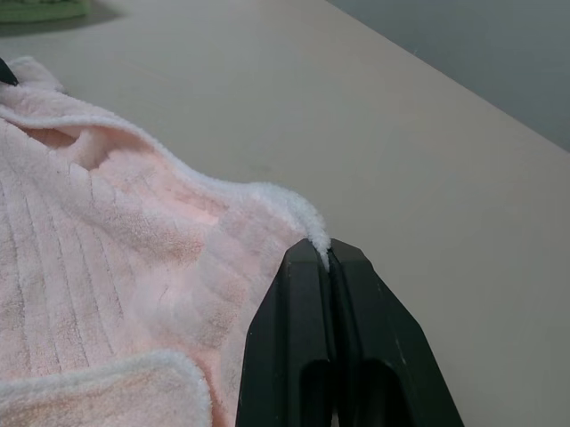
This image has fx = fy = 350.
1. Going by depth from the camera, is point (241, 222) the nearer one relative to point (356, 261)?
No
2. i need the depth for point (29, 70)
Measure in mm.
293
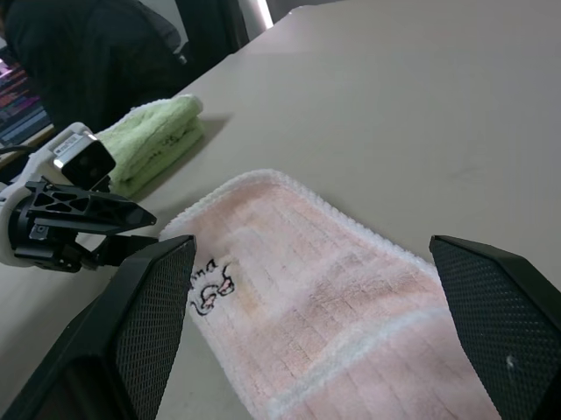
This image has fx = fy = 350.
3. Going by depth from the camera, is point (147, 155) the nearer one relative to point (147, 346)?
No
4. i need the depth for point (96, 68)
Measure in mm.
850
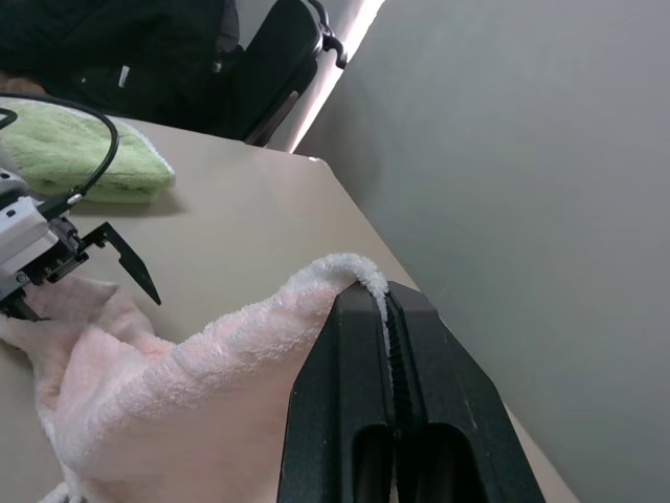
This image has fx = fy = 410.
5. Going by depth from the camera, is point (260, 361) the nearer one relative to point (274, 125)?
Yes
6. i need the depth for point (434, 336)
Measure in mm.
72
